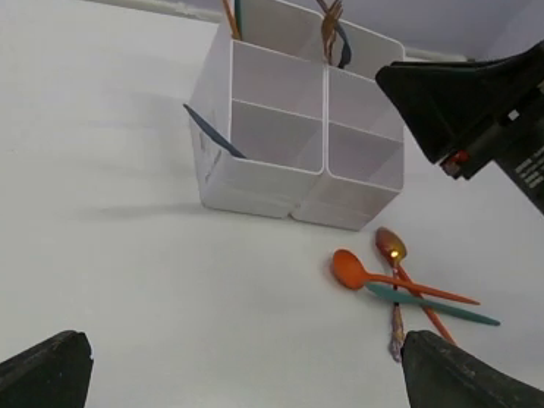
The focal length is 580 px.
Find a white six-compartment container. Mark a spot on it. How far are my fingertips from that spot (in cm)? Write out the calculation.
Where the fingertips would meet: at (245, 338), depth: about 14.9 cm
White six-compartment container: at (317, 131), depth: about 52.7 cm
Ahead = object depth - fingertip depth = 52.7 - 14.9 = 37.8 cm
Right of the fingertips: about 5.1 cm
Down from the fingertips: about -14.8 cm
Total distance = sqrt(ahead^2 + right^2 + down^2) = sqrt(37.8^2 + 5.1^2 + (-14.8)^2) = 40.9 cm
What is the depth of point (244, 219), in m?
0.545
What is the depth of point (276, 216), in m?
0.561
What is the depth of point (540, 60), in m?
0.328
